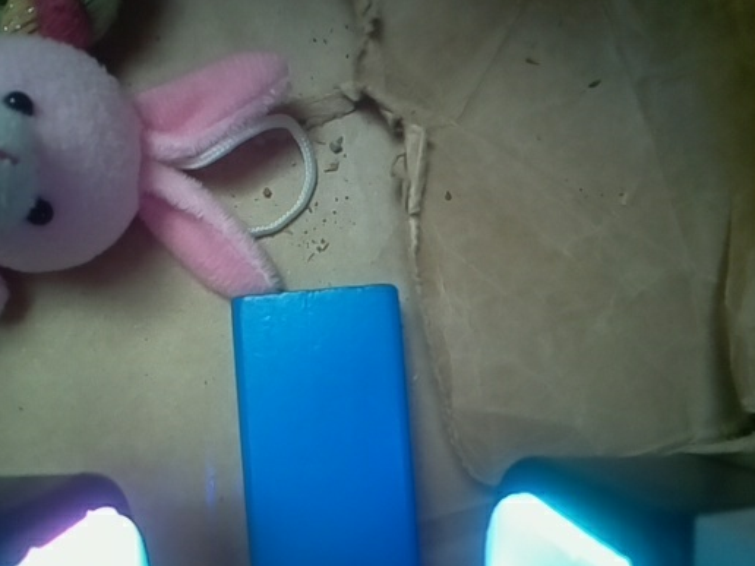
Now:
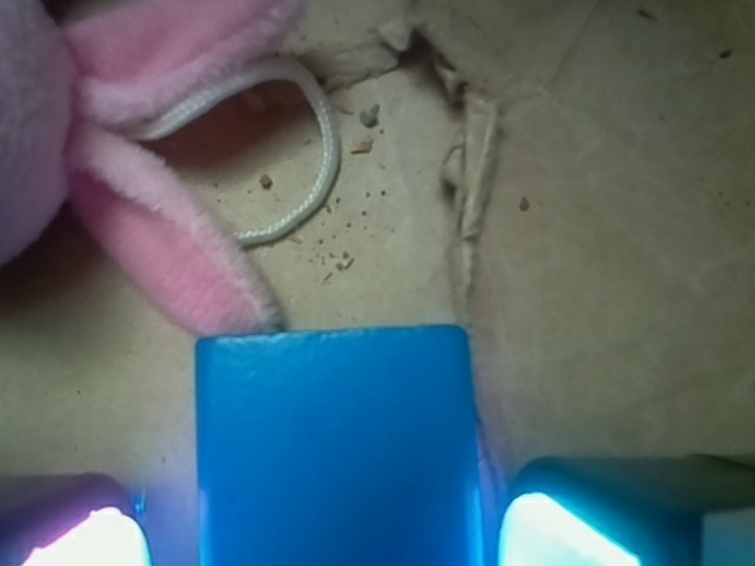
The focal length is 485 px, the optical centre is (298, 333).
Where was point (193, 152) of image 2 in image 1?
[217, 174]
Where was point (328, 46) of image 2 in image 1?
[307, 97]
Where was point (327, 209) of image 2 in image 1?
[309, 210]
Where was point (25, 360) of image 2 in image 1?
[109, 319]
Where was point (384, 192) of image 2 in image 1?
[347, 197]
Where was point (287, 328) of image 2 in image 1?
[286, 290]
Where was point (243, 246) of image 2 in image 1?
[255, 237]
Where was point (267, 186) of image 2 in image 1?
[268, 195]
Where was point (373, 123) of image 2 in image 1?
[339, 150]
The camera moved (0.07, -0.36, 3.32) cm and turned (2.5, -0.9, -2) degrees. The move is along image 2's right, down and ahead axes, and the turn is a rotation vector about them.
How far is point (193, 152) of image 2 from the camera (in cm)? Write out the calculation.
Same point in image 1: (217, 174)
Lens distortion: small
Corrected for the turn = (217, 174) rotated by (-2.5, 0.9, 2) degrees = (231, 195)
Shift in y = 195 - 152 = 43 px
Pixels from centre = 195 - 333 = -138 px
Depth = (focal length * move down - pixels from centre * move ahead) / shift = (485 * (-0.36) - (-138) * 3.32) / 43 = (-174.6 - (-458.16)) / 43 = 283.56 / 43 = 6.6 cm
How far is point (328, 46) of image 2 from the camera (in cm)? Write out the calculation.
Same point in image 1: (307, 97)
Lens distortion: too large to triangulate
Depth by eye: about 6.6 cm
